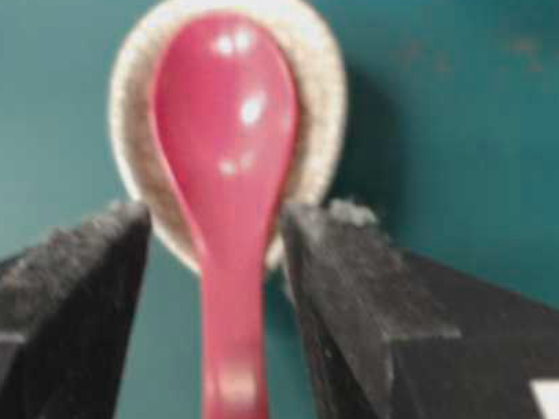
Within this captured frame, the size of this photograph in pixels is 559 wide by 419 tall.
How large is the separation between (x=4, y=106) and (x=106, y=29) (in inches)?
1.58

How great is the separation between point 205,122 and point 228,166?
15 millimetres

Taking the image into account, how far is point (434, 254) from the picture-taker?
23.2 cm

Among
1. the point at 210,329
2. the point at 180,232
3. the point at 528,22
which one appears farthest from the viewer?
the point at 528,22

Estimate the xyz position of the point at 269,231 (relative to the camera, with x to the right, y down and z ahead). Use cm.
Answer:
(-0.2, 0.5, 21.4)

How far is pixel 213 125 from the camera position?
0.763ft

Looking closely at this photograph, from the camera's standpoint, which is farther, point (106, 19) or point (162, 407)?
point (106, 19)

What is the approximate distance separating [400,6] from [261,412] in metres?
0.140

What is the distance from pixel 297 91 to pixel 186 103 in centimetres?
3.0

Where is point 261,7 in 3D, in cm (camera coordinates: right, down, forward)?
(-0.5, -5.5, 24.1)

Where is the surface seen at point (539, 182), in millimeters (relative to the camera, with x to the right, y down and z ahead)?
(68, -7, 238)

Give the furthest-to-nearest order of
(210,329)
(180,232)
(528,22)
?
(528,22), (180,232), (210,329)

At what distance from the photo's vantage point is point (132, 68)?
0.777ft

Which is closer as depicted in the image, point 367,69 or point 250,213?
point 250,213

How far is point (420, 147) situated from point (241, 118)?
0.051 m

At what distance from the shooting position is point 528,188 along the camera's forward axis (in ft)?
0.778

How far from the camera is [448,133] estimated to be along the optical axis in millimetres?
247

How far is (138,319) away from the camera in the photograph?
235 mm

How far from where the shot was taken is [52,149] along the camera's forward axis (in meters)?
0.262

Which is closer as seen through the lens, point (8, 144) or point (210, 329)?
point (210, 329)

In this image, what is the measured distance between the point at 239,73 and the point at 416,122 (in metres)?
0.052

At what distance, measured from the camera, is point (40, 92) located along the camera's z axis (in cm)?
27.2

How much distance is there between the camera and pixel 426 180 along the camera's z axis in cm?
24.2
